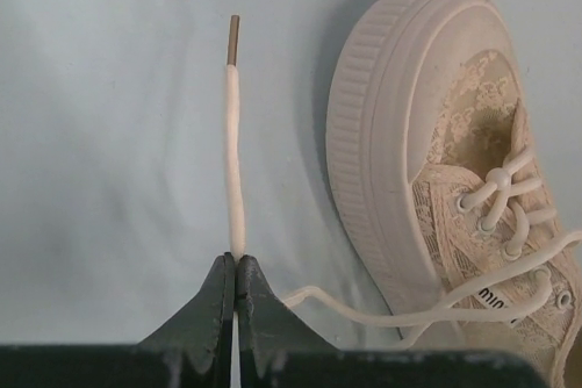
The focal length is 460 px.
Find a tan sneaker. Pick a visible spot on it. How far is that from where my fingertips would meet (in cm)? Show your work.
Where the fingertips would meet: at (235, 264), depth ≈ 14.9 cm
Tan sneaker: at (444, 203), depth ≈ 19.3 cm
Ahead = object depth − fingertip depth = 19.3 − 14.9 = 4.4 cm
Right of the fingertips ≈ 8.9 cm
Down from the fingertips ≈ -2.0 cm
Total distance = √(ahead² + right² + down²) = √(4.4² + 8.9² + (-2.0)²) = 10.1 cm
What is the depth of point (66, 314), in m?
0.178
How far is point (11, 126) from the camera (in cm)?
15.8
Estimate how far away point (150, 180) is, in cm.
18.4
